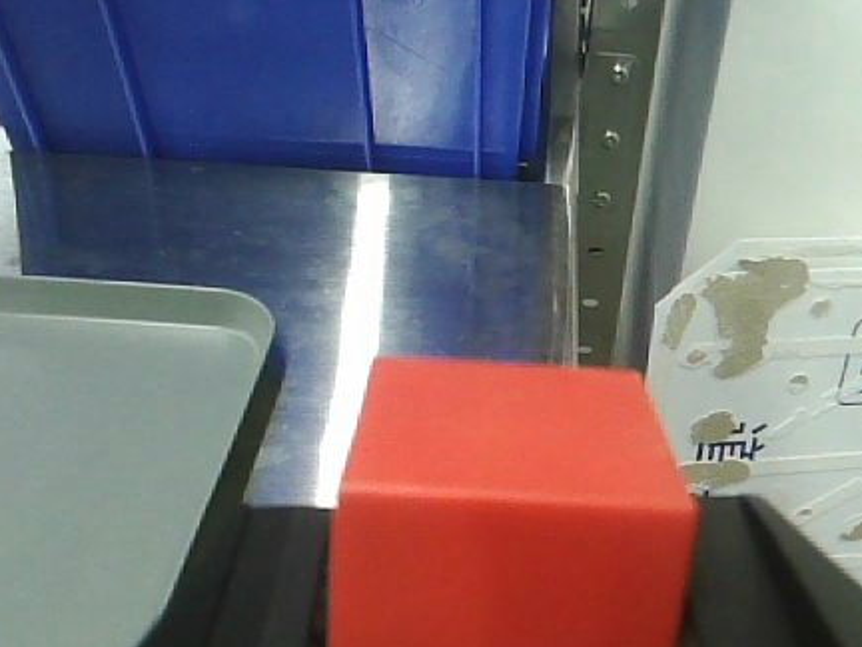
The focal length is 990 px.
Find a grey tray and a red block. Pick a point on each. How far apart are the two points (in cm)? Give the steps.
Grey tray: pixel (46, 424), depth ≈ 40.6 cm
Red block: pixel (517, 514), depth ≈ 8.9 cm
Difference in the image plane ≈ 18.5 cm
Depth difference = 40.6 - 8.9 = 31.7 cm
Distance = √(difference in the image plane² + depth difference²) = √(18.5² + 31.7²) = 36.7 cm
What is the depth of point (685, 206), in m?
0.841
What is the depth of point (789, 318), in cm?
86.7
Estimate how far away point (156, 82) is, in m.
0.568
